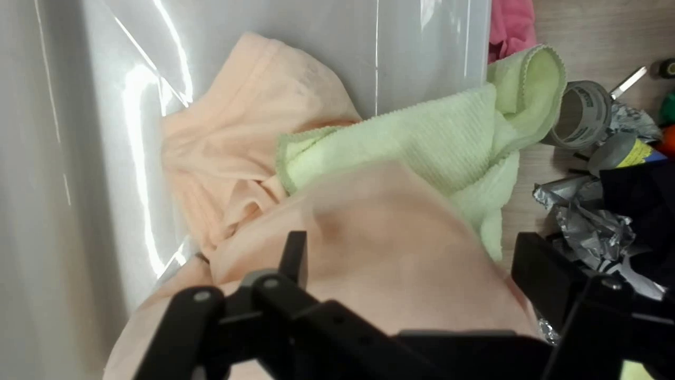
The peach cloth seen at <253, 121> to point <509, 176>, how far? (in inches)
5.9
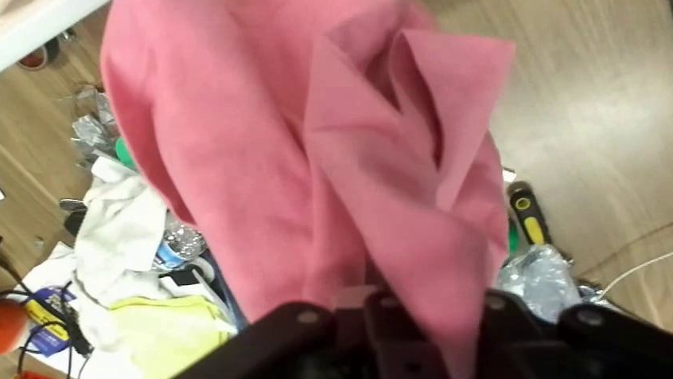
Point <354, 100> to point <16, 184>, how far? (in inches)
29.0
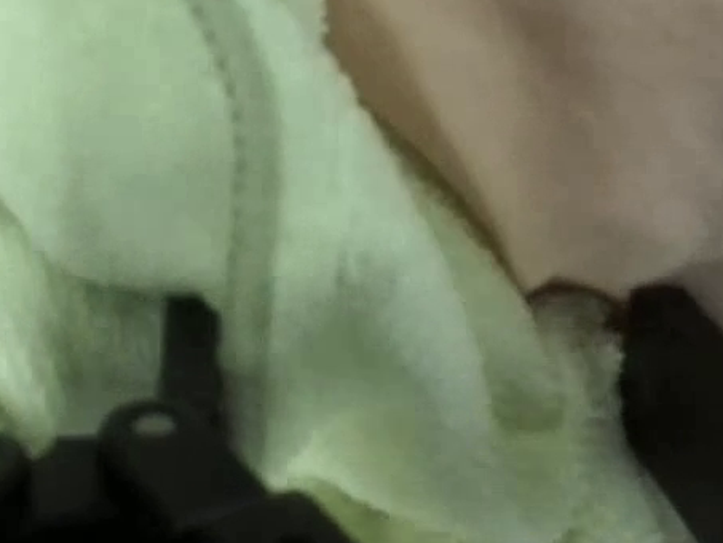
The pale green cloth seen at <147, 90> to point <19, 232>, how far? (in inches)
0.9
